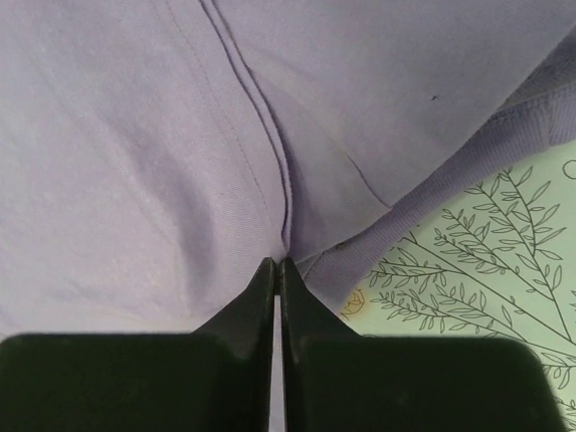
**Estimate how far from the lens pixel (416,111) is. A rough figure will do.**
12 centimeters

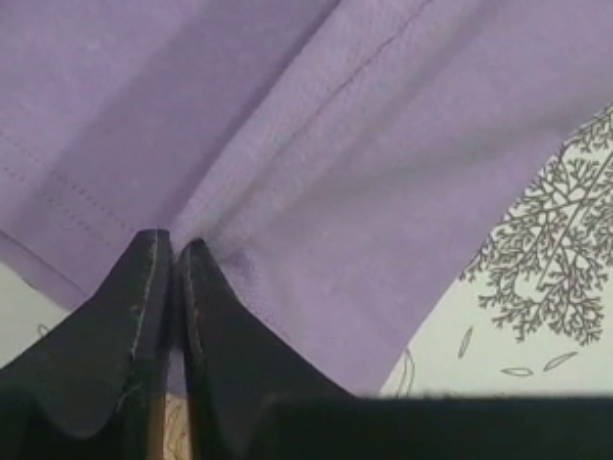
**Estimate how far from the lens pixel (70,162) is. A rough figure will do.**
20 centimeters

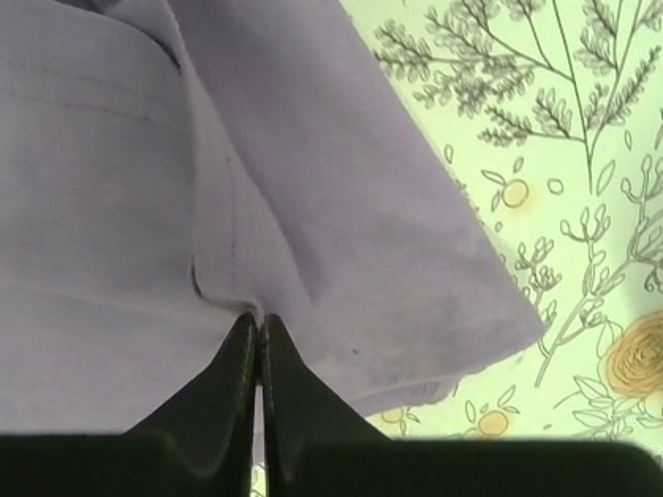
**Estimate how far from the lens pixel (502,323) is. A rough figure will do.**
20 centimeters

